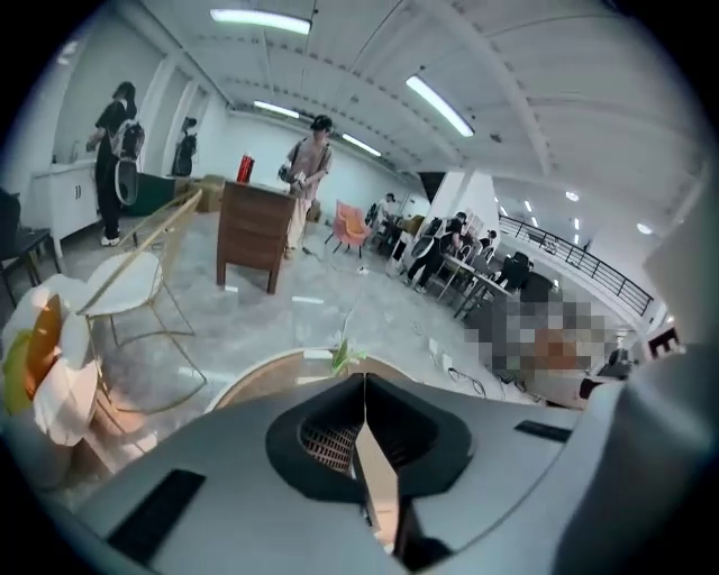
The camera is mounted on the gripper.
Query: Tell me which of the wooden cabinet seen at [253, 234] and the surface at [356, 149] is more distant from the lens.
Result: The surface at [356, 149]
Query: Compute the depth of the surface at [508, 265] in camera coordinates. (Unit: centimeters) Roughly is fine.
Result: 229cm
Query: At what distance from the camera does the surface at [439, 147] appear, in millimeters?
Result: 2534mm
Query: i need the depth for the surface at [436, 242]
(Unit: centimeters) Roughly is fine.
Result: 253cm
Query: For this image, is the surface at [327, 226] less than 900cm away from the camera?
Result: Yes
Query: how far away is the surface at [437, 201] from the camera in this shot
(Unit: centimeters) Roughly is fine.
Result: 350cm
